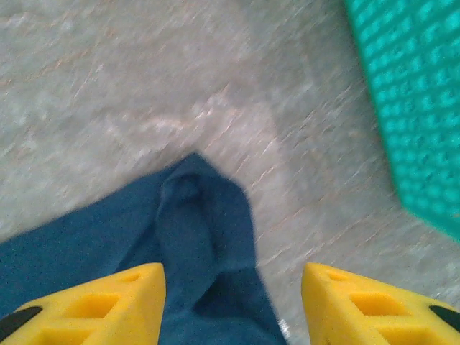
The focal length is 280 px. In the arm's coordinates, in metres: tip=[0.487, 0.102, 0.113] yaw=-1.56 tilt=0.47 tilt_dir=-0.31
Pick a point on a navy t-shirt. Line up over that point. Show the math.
Navy t-shirt: pixel (194, 237)
Going straight down, the gripper lands at: (212, 223)
Gap right in the image ≈ -0.011 m
Gap up in the image ≈ -0.009 m
Image right, in the arm's axes = (cos(yaw), sin(yaw)) = (cos(-1.56), sin(-1.56)) = (0.011, -1.000)
Image up, in the arm's axes = (-sin(yaw), cos(yaw)) = (1.000, 0.011)
Move = gap right · image right + gap up · image up = -0.011 · (0.011, -1.000) + (-0.009) · (1.000, 0.011) = (-0.009, 0.011) m
Goal = tip + move = (0.487, 0.102) + (-0.009, 0.011) = (0.478, 0.113) m
Length of the move = √((-0.009)² + 0.011²) = 0.014 m
Lined up already (within 0.02 m)? 0.014 < 0.02, so yes
